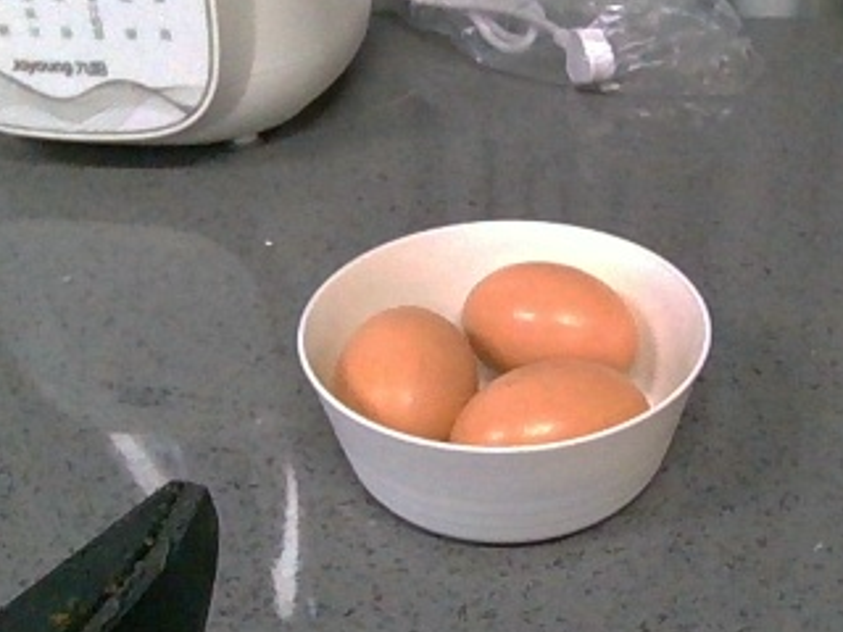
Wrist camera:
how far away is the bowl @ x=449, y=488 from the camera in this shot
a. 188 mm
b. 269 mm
b.
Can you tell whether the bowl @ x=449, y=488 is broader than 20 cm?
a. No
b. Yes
a.
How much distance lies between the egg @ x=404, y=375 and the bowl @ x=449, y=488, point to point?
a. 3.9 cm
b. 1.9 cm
a.
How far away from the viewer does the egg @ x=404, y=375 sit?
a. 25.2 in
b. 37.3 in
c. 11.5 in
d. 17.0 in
c.
